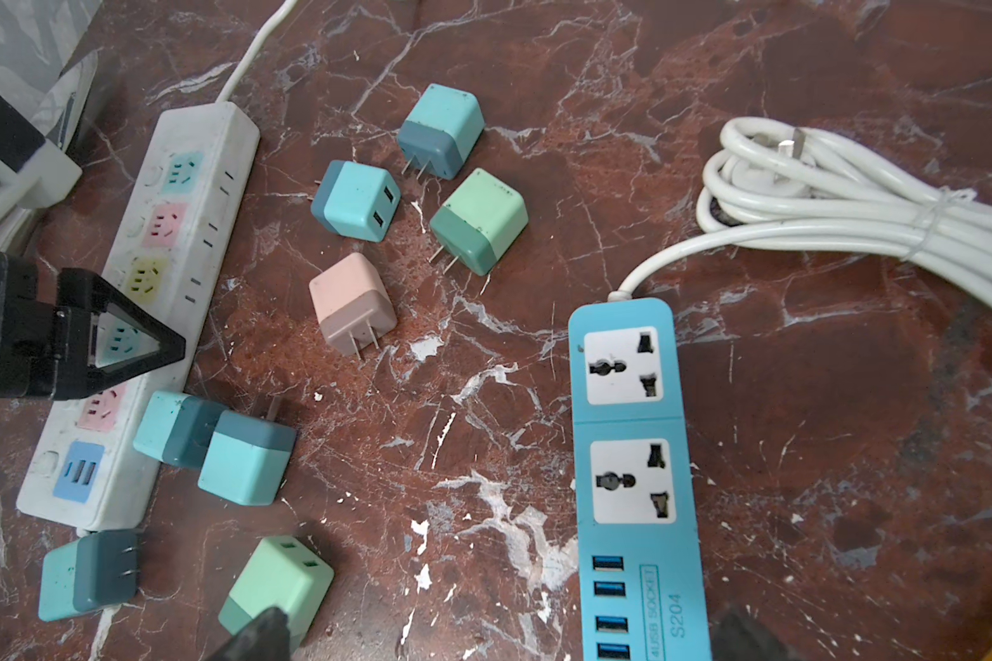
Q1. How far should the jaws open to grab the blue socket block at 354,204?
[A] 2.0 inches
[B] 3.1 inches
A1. [A] 2.0 inches

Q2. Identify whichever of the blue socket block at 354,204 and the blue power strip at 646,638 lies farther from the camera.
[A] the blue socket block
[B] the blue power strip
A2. [A] the blue socket block

